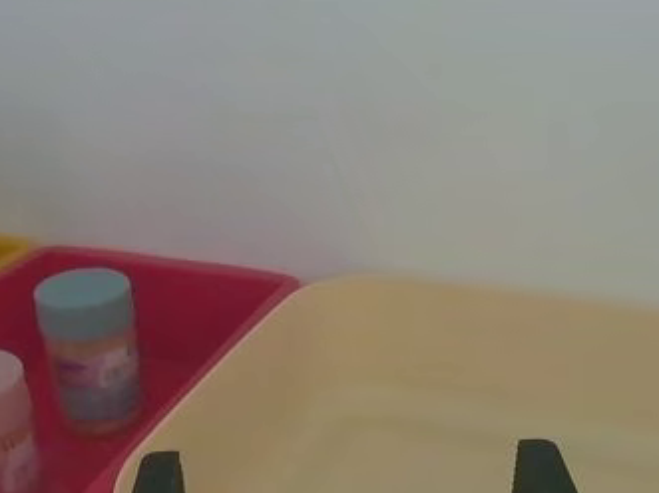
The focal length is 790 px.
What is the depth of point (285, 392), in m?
0.41
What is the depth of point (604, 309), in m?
0.39
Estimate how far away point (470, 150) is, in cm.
39.0
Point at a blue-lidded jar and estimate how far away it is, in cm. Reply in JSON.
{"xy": [82, 305], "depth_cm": 38.7}
